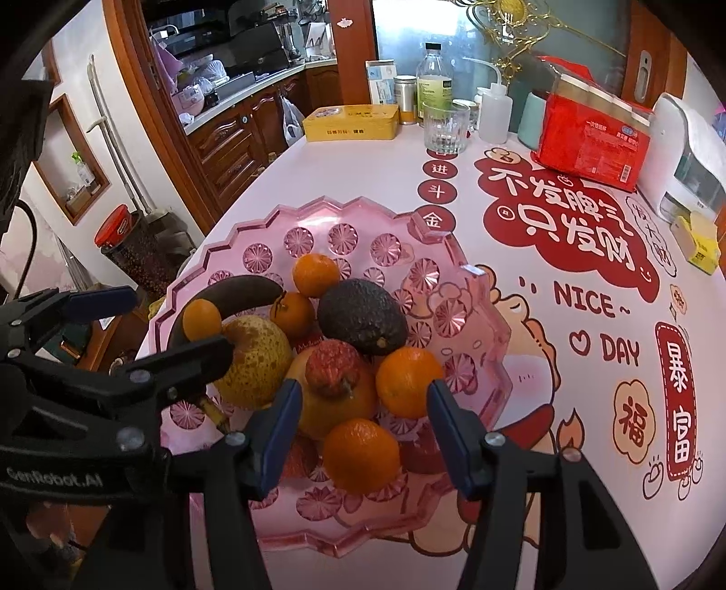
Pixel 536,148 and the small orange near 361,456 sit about 60 centimeters from each other.
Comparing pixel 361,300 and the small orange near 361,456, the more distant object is pixel 361,300.
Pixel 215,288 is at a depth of 21 centimeters.
